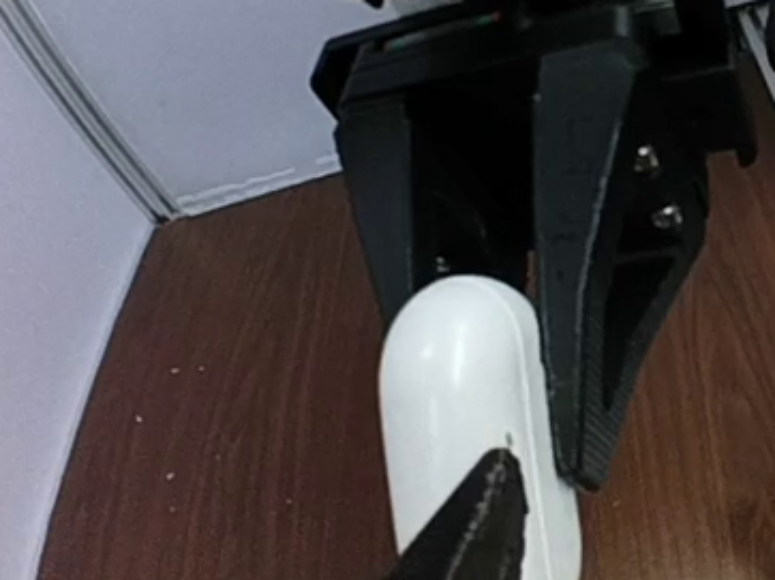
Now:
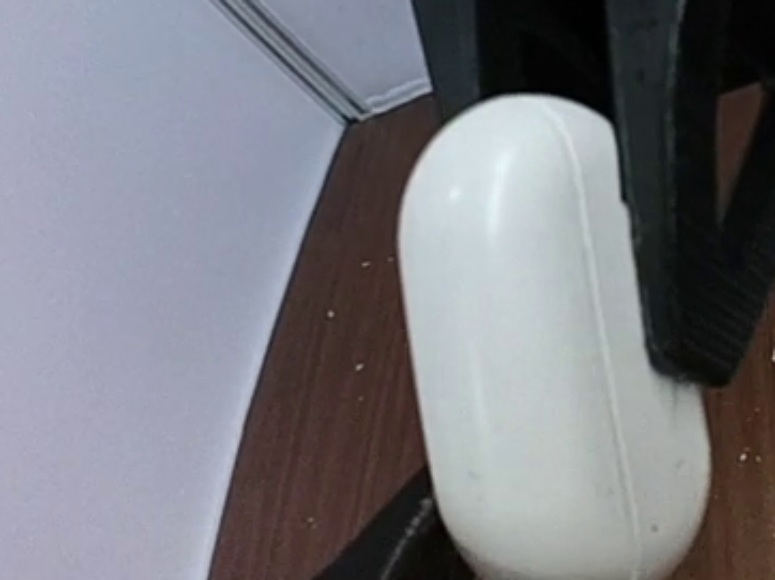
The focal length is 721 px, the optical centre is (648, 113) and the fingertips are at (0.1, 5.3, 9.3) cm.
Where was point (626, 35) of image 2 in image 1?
[550, 243]
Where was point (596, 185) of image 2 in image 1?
[530, 353]
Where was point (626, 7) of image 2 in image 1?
[551, 221]
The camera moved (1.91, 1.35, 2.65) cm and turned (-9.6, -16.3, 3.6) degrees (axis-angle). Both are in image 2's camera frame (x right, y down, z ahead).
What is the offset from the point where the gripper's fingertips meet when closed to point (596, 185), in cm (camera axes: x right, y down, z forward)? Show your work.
In image 1: (530, 353)
Lens distortion: small
Corrected for the turn = (530, 353) rotated by (9.6, 16.3, -3.6) degrees = (748, 224)
Disparity in x = 748 - 596 = 152 px
Pixels from centre = 748 - 648 = 100 px
Depth = (focal length × move right - pixels from centre × move ahead) / disparity = (721 × 1.91 - 100 × 2.65) / 152 = (1377.11 - 265) / 152 = 1112.11 / 152 = 7.3 cm
Right of the camera = (x - centre x) × depth / focal length = (596 - 648) × 7.3 / 721 = -0.5 cm
Down from the camera = (y - centre y) × depth / focal length = (185 - 113) × 7.3 / 721 = 0.7 cm
Offset = (right, down, depth) - fingertips = (-0.5, 0.7, 7.3) - (0.1, 5.3, 9.3) = (-0.6, -4.6, -2.0) cm
Between the fingers? no
